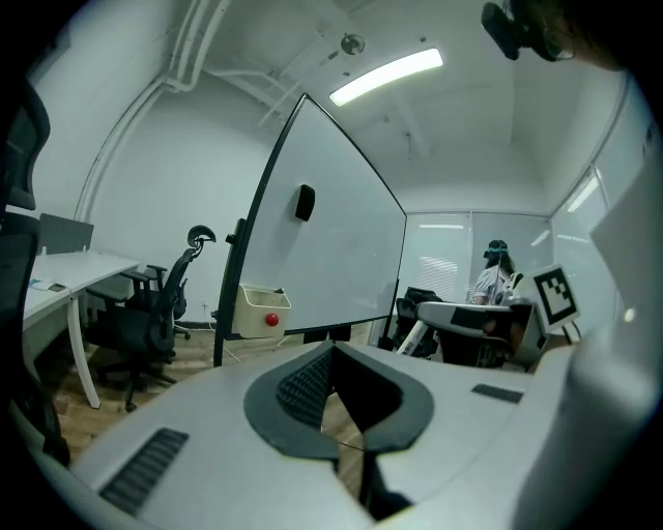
<question>What's the depth to the spot at pixel (288, 295)? Round it. Don't use digits.</question>
<answer>fifty centimetres</answer>
<question>What's the depth to the spot at pixel (213, 270)? Round it. Don't use digits.</question>
<answer>one hundred seventy-six centimetres</answer>
<question>What's the depth to the spot at pixel (337, 175)? Round it. Don't use digits.</question>
<answer>sixty centimetres</answer>
<question>What's the depth to the spot at pixel (461, 193)? Round it. Don't use digits.</question>
<answer>one hundred ninety-seven centimetres</answer>
<question>What's the depth to the spot at pixel (444, 325)? Round it. Don't use digits.</question>
<answer>fourteen centimetres</answer>
<question>What's the depth to the spot at pixel (240, 140)? Round it. Don't use digits.</question>
<answer>one hundred sixty-nine centimetres</answer>
<question>what is distance of the spot at pixel (439, 175) to the camera
Round it. Don't use digits.</question>
<answer>two hundred twenty-three centimetres</answer>
